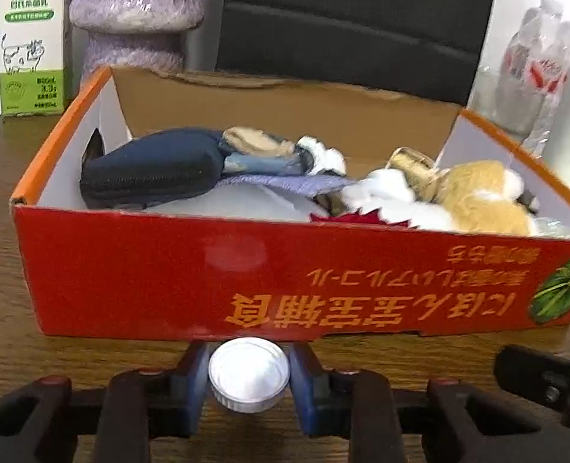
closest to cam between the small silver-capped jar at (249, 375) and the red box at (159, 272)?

the small silver-capped jar

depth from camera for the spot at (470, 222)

224 millimetres

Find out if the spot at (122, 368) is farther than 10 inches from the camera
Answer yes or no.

no

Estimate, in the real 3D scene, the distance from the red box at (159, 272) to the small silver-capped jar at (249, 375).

60 millimetres

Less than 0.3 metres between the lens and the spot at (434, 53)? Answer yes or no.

no

